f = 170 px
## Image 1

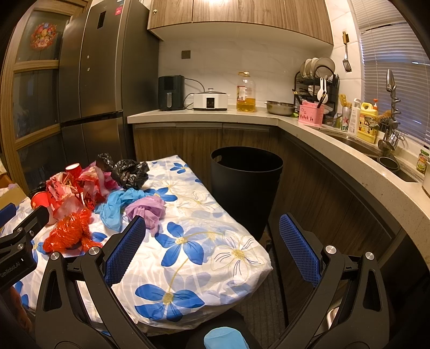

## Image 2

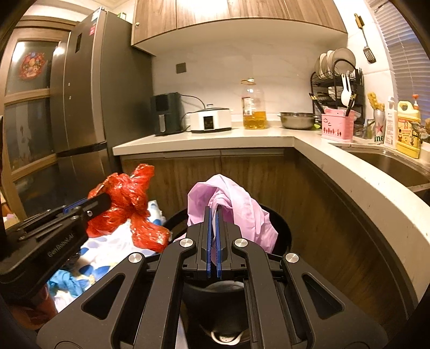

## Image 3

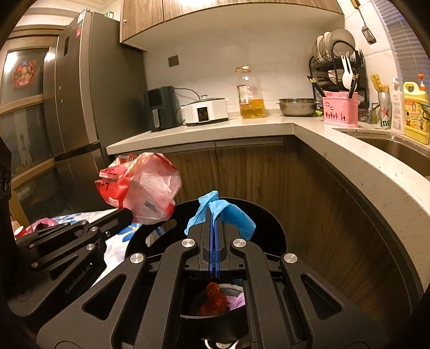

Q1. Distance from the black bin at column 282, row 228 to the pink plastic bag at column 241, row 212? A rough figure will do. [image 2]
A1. Best guess: 18 cm.

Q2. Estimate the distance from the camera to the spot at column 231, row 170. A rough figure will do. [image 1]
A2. The spot at column 231, row 170 sits about 39 cm away.

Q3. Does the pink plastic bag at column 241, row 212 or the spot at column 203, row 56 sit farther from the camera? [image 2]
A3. the spot at column 203, row 56

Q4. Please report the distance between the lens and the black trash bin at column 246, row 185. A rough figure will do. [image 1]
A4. The camera is 40 cm from the black trash bin at column 246, row 185.

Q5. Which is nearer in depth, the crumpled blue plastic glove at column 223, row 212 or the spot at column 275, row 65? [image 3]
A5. The crumpled blue plastic glove at column 223, row 212 is in front.

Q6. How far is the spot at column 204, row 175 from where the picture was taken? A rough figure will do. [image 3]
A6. I'd say 75 cm.

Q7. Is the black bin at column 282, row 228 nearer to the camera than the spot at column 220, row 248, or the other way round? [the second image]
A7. That's the spot at column 220, row 248.

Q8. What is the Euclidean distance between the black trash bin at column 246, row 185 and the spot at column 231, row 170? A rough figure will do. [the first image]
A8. About 5 cm.

